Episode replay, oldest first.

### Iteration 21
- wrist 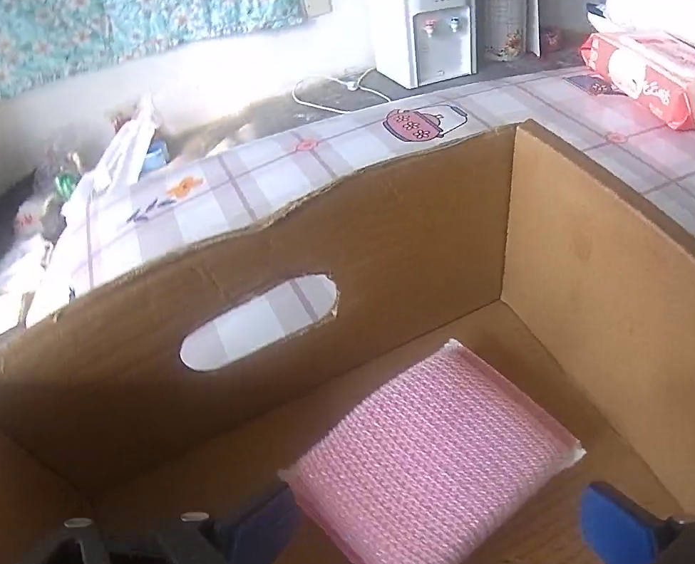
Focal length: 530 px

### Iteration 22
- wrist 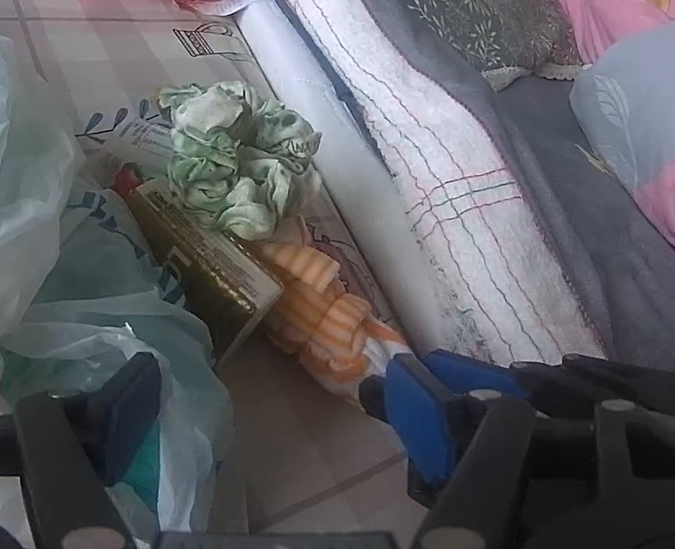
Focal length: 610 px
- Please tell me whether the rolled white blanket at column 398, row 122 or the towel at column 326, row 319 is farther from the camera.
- the rolled white blanket
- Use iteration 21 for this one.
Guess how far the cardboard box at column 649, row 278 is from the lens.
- 7.0 in
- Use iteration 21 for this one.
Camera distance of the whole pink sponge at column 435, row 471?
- 8.5 in
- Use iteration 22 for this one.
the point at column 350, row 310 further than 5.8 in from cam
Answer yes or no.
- yes
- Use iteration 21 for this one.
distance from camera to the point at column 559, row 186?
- 8.5 in
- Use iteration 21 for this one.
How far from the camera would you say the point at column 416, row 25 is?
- 60.1 in
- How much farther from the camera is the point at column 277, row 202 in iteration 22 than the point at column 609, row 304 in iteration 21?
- 1.6 in
